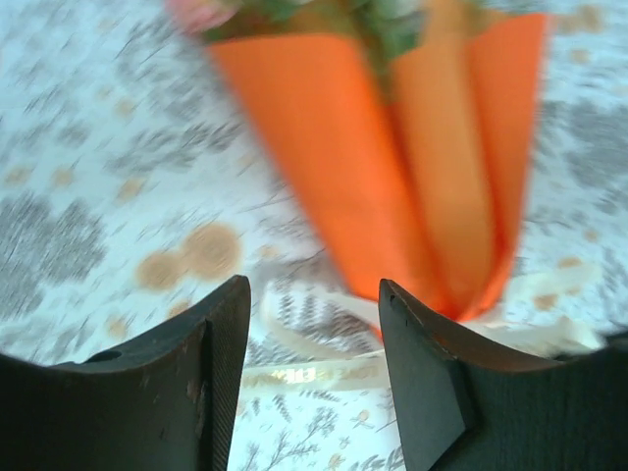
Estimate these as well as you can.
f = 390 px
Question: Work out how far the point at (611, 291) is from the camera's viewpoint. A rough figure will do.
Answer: around 42 centimetres

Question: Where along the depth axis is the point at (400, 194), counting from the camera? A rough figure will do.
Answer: around 28 centimetres

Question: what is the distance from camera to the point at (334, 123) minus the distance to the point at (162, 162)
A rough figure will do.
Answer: around -4 centimetres

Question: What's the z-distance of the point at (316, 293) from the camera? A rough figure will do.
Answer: around 33 centimetres

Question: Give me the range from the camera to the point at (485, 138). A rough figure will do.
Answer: around 32 centimetres

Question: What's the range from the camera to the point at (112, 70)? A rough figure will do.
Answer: around 30 centimetres

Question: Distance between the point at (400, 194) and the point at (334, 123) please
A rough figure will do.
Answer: around 7 centimetres

